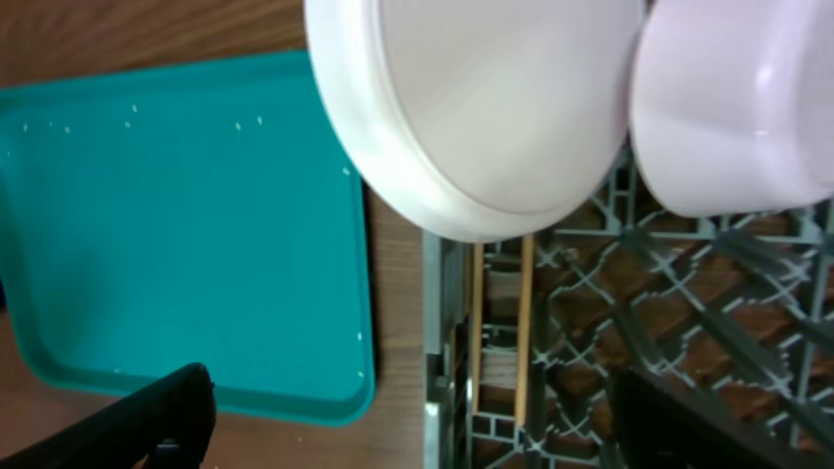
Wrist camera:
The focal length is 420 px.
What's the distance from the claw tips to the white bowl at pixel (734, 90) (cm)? 15.6
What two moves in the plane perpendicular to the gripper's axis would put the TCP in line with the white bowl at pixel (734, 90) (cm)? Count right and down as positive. [11.6, -5.5]
